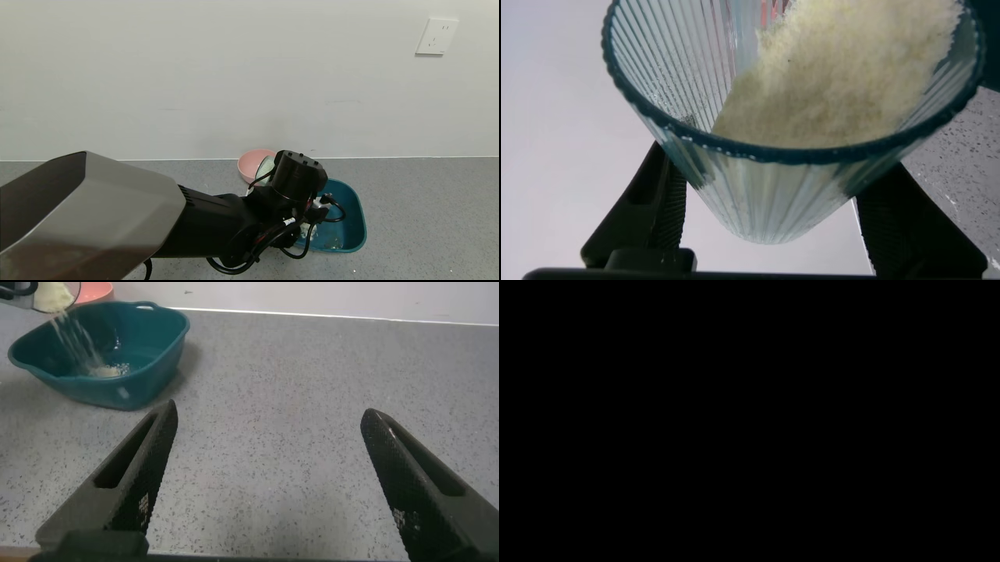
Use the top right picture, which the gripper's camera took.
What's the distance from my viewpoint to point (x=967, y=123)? About 20.9 centimetres
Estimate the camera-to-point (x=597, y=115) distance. About 38.1 centimetres
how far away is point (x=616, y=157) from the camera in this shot About 40.0 centimetres
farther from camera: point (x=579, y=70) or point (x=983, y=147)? Point (x=579, y=70)
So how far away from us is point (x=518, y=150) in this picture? About 36.5 centimetres
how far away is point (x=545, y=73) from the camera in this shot About 35.4 centimetres
